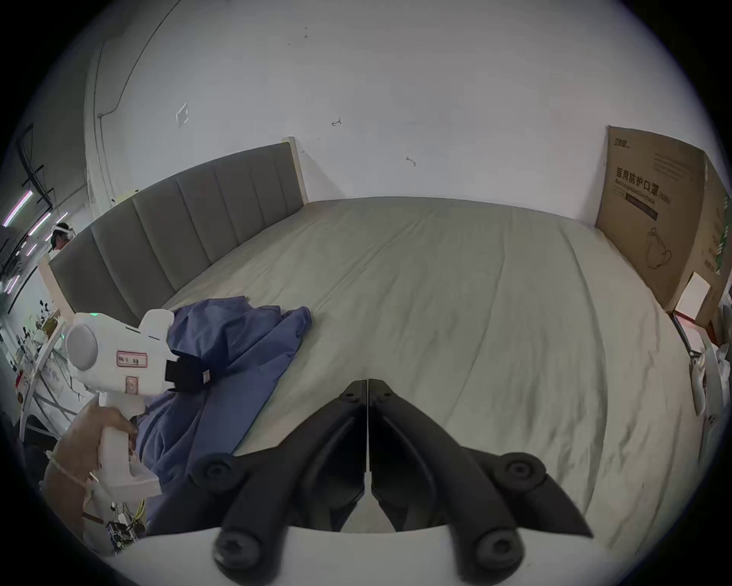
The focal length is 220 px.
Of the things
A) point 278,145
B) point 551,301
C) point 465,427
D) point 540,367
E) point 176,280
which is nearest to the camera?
point 465,427

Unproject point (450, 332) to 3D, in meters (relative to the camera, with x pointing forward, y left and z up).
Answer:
(0.297, -0.123, -0.056)

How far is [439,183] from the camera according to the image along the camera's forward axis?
83.3cm

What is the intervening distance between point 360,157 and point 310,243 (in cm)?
57.8

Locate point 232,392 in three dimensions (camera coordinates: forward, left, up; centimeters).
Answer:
(25.1, 19.0, -14.1)

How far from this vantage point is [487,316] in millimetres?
308

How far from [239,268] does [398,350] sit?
527 millimetres

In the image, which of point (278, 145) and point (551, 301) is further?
point (278, 145)

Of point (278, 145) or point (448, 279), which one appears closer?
point (448, 279)

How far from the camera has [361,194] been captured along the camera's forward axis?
3.287ft

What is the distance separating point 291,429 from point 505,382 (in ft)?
0.872

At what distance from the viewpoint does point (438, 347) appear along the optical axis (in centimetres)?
28.1

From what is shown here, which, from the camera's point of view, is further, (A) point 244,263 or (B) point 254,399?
(A) point 244,263

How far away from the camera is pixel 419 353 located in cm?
27.7

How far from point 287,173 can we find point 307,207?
204 mm

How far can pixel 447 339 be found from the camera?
0.288 meters

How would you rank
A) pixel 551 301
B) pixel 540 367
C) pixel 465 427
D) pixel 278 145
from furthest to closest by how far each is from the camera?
1. pixel 278 145
2. pixel 551 301
3. pixel 540 367
4. pixel 465 427

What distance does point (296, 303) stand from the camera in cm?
39.9

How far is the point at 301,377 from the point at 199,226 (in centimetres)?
66.5

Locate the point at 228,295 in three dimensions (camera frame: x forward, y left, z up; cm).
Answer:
(46.1, 33.6, -0.5)

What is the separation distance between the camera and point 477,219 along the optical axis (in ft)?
2.061

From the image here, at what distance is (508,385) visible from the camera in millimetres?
215

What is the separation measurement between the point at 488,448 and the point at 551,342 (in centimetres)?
19.1
